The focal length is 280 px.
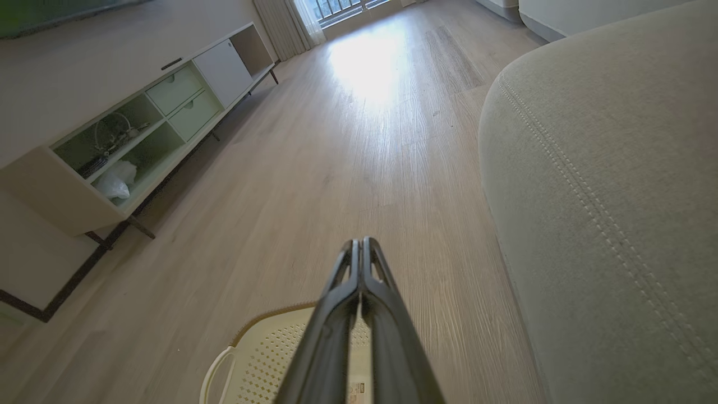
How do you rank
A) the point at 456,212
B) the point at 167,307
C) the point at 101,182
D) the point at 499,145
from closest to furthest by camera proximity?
1. the point at 499,145
2. the point at 456,212
3. the point at 167,307
4. the point at 101,182

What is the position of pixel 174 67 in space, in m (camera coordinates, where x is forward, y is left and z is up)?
(1.422, 0.954, 0.707)

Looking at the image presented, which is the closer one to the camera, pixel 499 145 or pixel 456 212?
pixel 499 145

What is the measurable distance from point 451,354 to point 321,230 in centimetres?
48.4

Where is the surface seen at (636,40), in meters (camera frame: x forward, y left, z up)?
(0.284, -0.300, 0.176)

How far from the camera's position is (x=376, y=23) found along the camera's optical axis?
2.880 metres

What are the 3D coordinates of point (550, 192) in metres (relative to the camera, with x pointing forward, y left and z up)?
(0.243, -0.169, 0.009)

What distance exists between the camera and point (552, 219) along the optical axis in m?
0.237

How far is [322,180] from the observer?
1.041 m

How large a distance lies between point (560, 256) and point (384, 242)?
1.635 feet

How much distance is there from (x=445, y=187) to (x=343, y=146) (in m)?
0.542

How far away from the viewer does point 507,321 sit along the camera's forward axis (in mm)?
473

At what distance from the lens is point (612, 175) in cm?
20.0

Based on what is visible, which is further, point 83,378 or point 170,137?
point 170,137

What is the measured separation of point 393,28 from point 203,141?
1.868 m

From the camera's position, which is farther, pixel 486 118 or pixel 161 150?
pixel 161 150

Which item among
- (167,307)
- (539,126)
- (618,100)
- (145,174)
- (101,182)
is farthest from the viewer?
(145,174)

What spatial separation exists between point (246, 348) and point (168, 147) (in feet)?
4.584

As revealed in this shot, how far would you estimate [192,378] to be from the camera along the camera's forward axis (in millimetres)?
634

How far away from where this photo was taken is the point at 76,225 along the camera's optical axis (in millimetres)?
1137

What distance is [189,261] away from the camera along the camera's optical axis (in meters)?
0.997

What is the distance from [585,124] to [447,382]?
0.409m

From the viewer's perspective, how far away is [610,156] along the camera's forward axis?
0.685 ft
